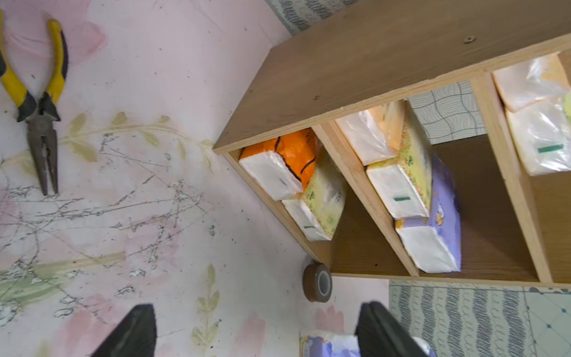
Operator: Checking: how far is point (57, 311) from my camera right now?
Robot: 28.0 centimetres
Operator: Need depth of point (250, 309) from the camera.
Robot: 46.7 centimetres
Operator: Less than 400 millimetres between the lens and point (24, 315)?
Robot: yes
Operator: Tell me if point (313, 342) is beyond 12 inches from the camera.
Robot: no
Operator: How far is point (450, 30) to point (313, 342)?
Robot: 27.9 centimetres
